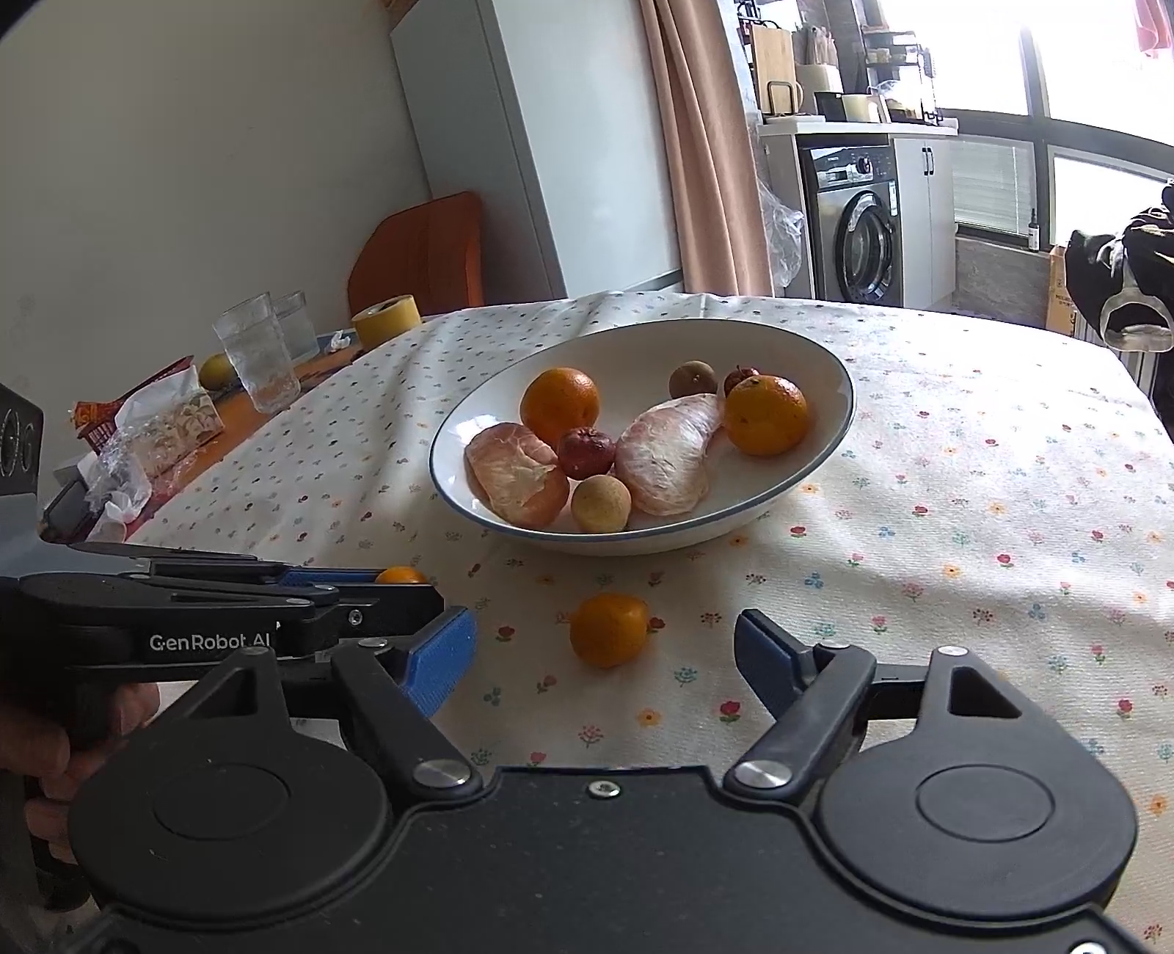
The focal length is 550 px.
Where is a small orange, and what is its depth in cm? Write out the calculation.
Pixel: (768, 419)
Opposite edges: (766, 375), (766, 456)
Apparent size = 456 − 375 = 81 px
True size ≈ 3.7 cm
Depth = focal length × true size / apparent size = 550 × 3.7 / 81 = 25.1 cm
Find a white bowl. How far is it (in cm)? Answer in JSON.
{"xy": [629, 362], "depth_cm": 33.6}
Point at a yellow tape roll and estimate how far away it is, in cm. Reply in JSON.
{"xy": [393, 316], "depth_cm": 58.2}
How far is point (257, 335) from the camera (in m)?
0.492
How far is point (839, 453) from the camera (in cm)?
25.4
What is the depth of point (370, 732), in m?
0.064
